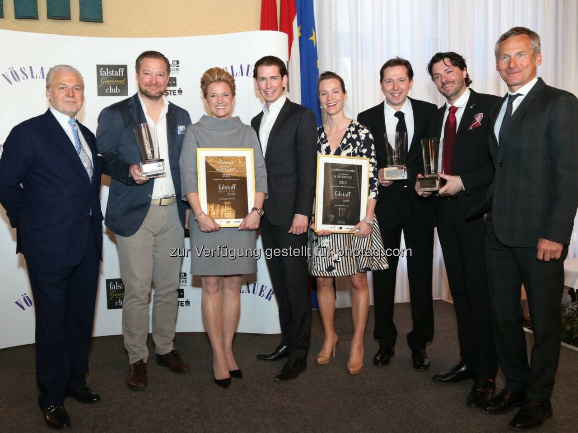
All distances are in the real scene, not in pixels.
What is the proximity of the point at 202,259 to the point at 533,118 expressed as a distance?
1886 mm

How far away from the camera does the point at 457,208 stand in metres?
2.79

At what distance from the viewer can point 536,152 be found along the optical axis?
2.27m

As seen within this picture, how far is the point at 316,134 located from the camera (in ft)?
9.96

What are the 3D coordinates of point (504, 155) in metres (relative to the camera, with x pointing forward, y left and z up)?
(2.39, -1.06, 0.30)

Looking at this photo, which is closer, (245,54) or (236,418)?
(236,418)

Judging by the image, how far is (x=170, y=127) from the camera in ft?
10.3

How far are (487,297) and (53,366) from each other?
237 centimetres

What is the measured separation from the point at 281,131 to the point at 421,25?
3.14m

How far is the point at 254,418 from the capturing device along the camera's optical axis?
8.28 feet

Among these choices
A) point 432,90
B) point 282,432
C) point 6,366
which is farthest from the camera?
point 432,90

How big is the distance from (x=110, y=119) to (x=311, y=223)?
140 centimetres

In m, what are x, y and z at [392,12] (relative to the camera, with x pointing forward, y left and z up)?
(5.20, -1.10, 2.17)

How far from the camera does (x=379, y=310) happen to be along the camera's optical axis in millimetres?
3314

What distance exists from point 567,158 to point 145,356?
2.63 meters

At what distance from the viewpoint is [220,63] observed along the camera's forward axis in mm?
3936

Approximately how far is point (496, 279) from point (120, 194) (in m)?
2.21

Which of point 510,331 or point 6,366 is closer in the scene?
point 510,331

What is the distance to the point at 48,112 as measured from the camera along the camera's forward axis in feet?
8.69

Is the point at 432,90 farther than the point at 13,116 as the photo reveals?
Yes

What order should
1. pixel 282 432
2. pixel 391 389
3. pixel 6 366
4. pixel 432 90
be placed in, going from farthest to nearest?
pixel 432 90, pixel 6 366, pixel 391 389, pixel 282 432

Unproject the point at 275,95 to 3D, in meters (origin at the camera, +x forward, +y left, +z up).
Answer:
(3.01, 0.08, 0.74)

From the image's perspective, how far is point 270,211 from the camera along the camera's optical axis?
9.85 ft
